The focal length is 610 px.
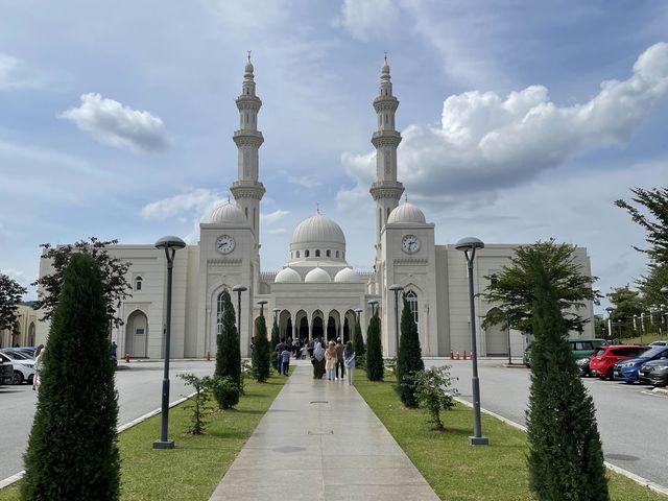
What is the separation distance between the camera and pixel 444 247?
171ft

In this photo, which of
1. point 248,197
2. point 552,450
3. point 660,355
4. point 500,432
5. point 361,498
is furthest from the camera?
point 248,197

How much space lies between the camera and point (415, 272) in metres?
50.9

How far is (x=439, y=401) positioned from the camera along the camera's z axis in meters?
11.2

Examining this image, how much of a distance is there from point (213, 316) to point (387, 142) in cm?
2208

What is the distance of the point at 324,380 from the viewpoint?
913 inches

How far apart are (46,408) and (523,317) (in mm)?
30961

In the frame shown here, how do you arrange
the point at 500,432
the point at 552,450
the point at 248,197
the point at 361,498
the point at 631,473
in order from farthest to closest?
1. the point at 248,197
2. the point at 500,432
3. the point at 631,473
4. the point at 361,498
5. the point at 552,450

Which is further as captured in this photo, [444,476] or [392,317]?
[392,317]

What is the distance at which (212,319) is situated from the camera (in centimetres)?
5041

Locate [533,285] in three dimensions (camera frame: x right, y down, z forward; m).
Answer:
(1.92, 0.34, 5.88)

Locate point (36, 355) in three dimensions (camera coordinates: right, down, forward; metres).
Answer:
(-11.31, 3.98, 23.25)

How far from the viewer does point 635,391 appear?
19172 mm

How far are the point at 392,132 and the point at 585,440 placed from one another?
52308 millimetres

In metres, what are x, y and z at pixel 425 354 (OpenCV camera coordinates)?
(7.41, 8.43, 49.72)

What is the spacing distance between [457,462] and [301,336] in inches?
2136

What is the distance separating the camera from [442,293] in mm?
51281

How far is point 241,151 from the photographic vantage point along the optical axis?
183 ft

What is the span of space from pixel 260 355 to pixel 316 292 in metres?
32.5

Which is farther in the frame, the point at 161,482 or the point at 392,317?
the point at 392,317

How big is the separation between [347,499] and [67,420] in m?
3.00

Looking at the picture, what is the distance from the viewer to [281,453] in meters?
8.95

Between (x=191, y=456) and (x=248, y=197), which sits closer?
(x=191, y=456)
